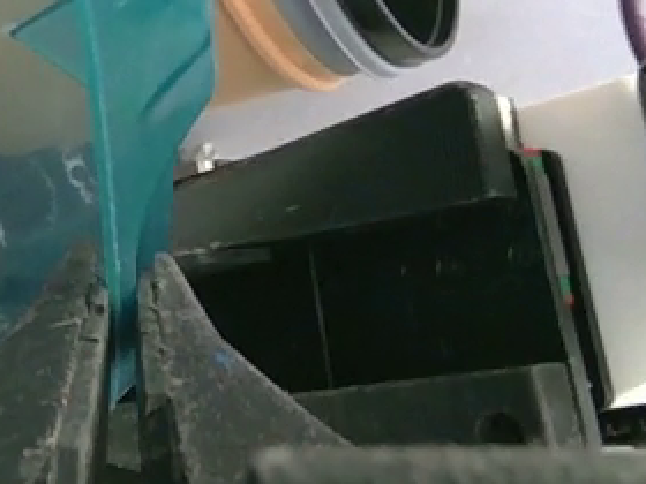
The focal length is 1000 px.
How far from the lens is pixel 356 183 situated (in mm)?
190

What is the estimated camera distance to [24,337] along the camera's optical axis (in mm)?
100

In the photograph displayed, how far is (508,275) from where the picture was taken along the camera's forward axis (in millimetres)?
195

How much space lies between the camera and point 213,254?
0.201m

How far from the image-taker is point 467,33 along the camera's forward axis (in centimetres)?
81.7

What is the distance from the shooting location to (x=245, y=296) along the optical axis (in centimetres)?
22.3

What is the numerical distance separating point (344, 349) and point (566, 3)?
0.635 meters

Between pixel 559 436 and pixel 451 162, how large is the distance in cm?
5.0

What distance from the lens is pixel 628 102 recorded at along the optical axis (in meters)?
0.196

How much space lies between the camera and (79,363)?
100 mm

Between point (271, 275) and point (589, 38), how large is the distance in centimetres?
63.7

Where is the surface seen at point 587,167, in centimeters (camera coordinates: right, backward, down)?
(4.8, -19.9, -1.5)

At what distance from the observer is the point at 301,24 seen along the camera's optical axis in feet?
1.548

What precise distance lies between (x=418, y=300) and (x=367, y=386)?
0.020 meters

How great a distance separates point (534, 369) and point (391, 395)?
0.084 feet

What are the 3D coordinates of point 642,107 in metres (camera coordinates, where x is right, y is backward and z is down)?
(0.057, -0.194, -0.025)

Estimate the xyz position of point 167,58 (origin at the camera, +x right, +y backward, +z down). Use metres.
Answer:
(-0.018, -0.113, -0.021)
